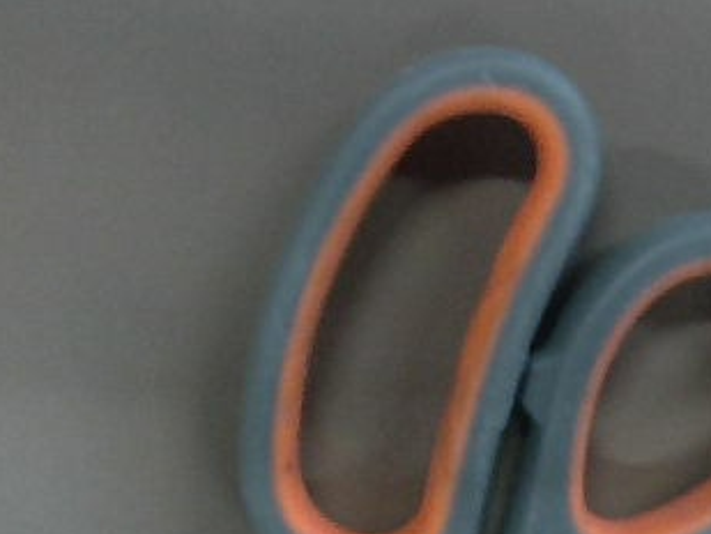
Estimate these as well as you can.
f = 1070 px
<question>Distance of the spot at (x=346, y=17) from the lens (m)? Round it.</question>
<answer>Roughly 0.14 m from the viewpoint.</answer>
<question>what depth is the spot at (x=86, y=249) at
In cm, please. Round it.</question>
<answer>Roughly 14 cm.</answer>
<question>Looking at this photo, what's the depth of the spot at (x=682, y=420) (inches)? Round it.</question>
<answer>Roughly 6 in.</answer>
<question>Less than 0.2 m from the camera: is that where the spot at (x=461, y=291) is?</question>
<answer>yes</answer>
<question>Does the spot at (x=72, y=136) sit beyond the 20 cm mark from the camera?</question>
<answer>no</answer>
